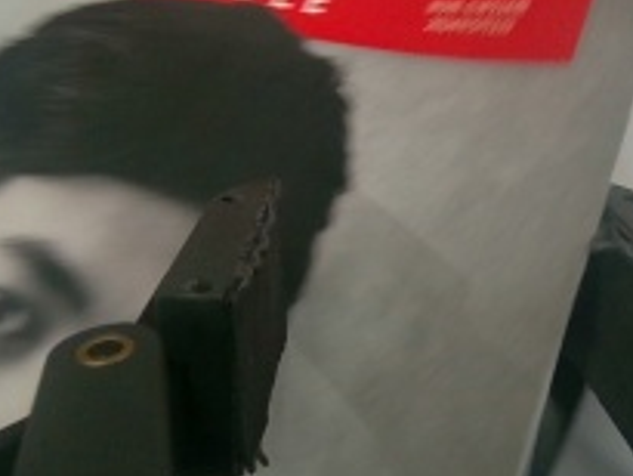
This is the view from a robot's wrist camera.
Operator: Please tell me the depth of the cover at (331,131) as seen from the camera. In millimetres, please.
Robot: 128 millimetres
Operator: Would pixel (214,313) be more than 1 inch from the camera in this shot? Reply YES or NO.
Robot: YES
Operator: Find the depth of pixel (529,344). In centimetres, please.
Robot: 9.0 centimetres
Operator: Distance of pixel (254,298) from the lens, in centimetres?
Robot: 8.2 centimetres
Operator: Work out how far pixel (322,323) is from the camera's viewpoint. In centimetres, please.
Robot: 10.4 centimetres
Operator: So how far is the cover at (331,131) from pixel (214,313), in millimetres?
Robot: 63 millimetres
